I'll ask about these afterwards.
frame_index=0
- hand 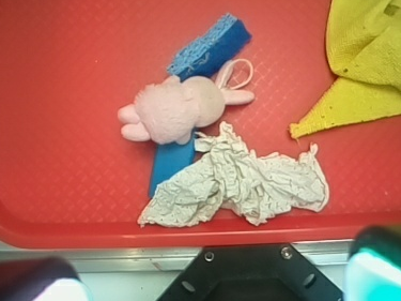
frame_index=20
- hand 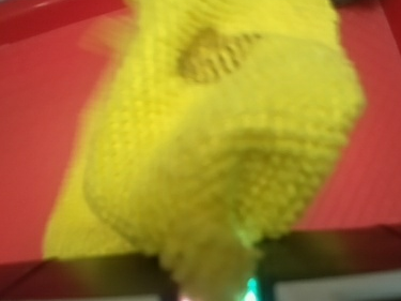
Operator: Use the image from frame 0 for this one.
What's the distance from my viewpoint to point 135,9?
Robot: Roughly 29.5cm.
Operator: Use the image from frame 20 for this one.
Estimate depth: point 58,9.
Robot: Point 58,9 sits about 20.4cm away.
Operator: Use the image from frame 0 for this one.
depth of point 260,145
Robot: 28.3cm.
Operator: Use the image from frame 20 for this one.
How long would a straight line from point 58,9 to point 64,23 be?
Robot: 0.9cm or so.
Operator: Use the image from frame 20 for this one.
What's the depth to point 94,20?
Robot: Somewhere near 21.2cm.
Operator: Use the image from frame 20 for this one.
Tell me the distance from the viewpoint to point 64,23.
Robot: 21.1cm.
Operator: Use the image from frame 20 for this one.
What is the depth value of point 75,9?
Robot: Around 20.6cm.
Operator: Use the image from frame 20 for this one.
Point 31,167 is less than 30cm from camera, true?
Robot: yes
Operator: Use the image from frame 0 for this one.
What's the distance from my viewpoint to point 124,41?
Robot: It's roughly 29.3cm from the lens.
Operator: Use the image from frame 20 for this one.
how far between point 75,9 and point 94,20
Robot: Estimated: 1.2cm.
